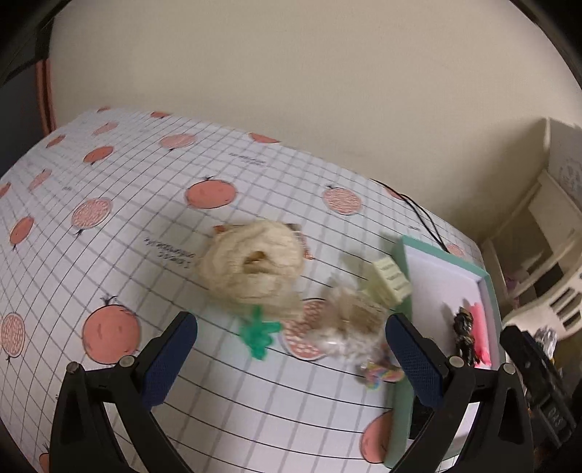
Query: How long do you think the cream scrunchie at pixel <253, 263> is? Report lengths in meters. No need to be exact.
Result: Approximately 0.10 meters.
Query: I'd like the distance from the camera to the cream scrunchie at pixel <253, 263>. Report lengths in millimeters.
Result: Approximately 199 millimeters.
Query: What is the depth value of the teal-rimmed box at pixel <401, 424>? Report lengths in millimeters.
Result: It's roughly 143 millimeters from the lens.
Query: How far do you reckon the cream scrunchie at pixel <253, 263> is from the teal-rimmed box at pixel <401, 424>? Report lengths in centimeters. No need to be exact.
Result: About 21 centimeters, straight-line.
